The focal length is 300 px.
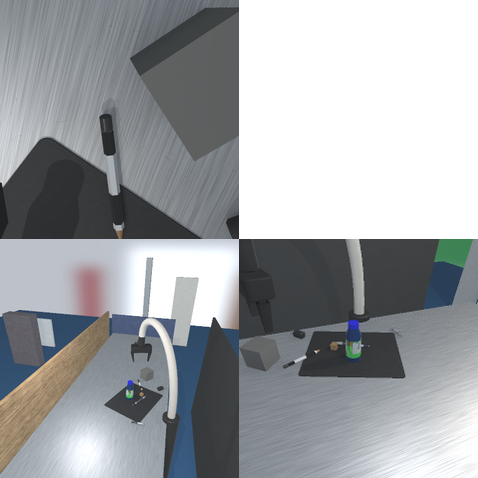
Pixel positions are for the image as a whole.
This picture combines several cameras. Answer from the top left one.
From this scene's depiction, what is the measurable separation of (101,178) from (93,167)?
13 mm

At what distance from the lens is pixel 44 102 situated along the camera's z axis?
0.234 meters

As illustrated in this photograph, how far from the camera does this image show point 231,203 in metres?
0.277

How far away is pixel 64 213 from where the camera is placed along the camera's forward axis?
26.9 centimetres

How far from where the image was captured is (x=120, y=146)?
251 millimetres

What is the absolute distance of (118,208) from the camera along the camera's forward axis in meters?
0.259

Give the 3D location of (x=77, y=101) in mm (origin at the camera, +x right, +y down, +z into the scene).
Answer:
(-33, -14, 235)

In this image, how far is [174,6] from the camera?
215 millimetres

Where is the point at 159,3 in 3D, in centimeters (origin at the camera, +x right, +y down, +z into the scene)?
(2.8, -8.3, 21.3)

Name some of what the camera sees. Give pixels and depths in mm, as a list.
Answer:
- pencil [112, 173]: 247 mm
- block [212, 79]: 168 mm

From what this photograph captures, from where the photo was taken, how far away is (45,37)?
21.7 centimetres

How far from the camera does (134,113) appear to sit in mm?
241
